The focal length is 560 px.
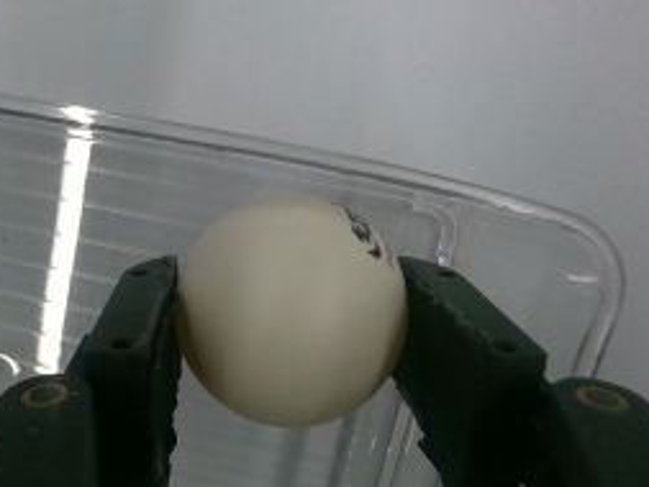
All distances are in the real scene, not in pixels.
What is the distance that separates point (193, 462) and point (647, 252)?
147 mm

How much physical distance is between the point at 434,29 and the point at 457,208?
49 mm

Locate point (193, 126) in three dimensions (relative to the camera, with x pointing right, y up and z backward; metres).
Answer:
(-0.037, 0.033, -0.156)

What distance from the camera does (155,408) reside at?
2.85 inches

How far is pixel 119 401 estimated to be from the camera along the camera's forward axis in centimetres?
6.8

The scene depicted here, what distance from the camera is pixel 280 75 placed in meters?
0.155

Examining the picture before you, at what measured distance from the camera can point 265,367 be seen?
0.076 metres

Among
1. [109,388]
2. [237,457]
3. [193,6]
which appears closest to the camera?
[109,388]

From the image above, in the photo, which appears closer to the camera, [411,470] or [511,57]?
[511,57]

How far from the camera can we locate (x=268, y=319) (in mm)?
77

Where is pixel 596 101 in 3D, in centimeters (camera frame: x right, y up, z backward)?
(7.1, 3.8, -16.2)

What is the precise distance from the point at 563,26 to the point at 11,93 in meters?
0.152

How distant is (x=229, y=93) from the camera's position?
0.508 ft

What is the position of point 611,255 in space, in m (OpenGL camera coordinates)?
(0.079, -0.004, -0.170)

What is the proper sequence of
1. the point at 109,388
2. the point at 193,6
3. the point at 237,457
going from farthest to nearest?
the point at 237,457, the point at 193,6, the point at 109,388

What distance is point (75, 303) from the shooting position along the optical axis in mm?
161

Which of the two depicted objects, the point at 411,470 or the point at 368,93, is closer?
the point at 368,93

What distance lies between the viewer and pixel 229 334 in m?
0.079

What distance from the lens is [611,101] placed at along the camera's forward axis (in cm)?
16.2

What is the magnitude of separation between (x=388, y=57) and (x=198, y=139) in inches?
2.21

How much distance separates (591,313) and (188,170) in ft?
0.404

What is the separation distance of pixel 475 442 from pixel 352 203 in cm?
9.9

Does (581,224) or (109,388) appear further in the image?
(581,224)
